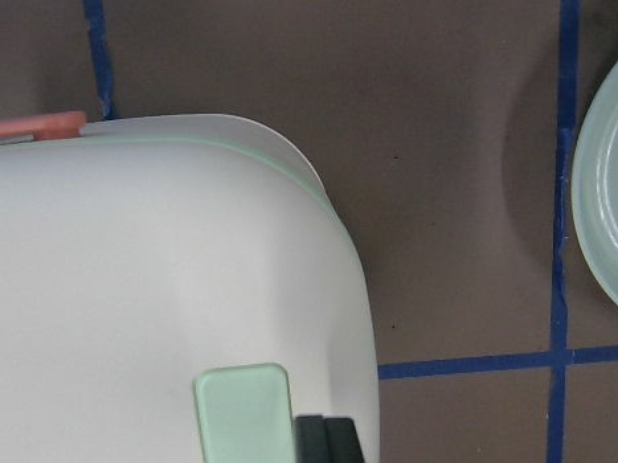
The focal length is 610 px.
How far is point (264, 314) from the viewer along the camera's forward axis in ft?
0.540

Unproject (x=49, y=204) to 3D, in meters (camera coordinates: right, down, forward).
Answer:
(-0.068, -0.007, 0.158)

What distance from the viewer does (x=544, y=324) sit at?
1.192 feet

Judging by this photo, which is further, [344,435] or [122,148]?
[122,148]

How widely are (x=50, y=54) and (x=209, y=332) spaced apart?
0.218 meters

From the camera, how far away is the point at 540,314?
0.361 meters

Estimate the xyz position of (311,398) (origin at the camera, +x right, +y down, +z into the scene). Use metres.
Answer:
(0.001, 0.046, 0.170)

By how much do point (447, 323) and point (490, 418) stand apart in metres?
0.070

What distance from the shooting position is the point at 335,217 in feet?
0.608

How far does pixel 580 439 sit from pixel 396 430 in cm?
11.4

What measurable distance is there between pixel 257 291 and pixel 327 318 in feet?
0.072

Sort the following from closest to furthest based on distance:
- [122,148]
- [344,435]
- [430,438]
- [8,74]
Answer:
1. [344,435]
2. [122,148]
3. [8,74]
4. [430,438]

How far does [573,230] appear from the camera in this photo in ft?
1.140

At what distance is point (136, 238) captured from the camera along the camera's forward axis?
158 millimetres

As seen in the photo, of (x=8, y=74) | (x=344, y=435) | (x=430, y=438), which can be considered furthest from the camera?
(x=430, y=438)

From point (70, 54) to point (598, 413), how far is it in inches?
14.51

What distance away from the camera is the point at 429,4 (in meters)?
0.313

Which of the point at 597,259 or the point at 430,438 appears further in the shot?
the point at 430,438

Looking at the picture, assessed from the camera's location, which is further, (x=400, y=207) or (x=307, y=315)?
(x=400, y=207)

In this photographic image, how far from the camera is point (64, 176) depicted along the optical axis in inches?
6.30

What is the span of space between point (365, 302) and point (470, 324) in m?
0.196

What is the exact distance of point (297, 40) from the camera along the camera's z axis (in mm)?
315

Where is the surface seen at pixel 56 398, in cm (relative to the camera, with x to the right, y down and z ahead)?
(-7.0, 4.7, 16.8)
